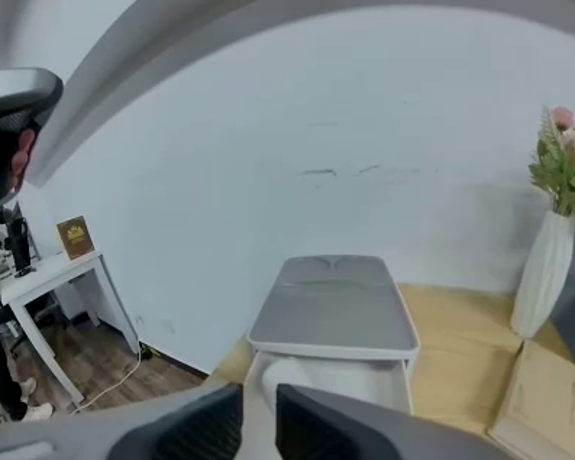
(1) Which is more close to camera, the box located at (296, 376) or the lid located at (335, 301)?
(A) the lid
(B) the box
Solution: B
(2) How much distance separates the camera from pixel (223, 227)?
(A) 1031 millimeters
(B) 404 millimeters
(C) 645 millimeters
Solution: C
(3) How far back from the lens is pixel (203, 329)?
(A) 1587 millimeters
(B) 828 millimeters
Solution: B
